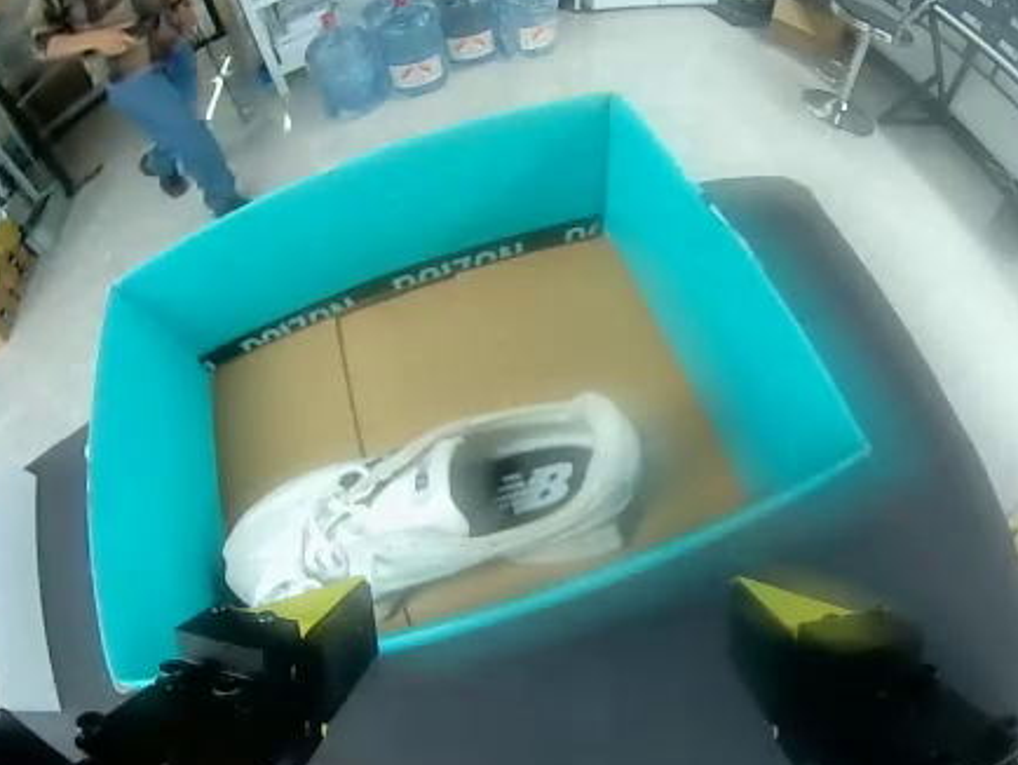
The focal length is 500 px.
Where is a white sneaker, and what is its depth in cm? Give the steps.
Location: (521, 484)
Endpoints: (417, 438), (446, 576)
Size in pixels = √((446 − 417)² + (576 − 438)²) = 141 px
Physical size ≈ 7.5 cm
Distance = focal length × physical size ÷ size in pixels = 500 × 7.5 ÷ 141 = 26.6 cm
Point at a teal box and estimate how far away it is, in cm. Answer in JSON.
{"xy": [449, 191], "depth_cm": 33.1}
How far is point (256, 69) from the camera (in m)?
2.015
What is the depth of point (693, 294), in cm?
31.4
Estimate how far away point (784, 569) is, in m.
0.322
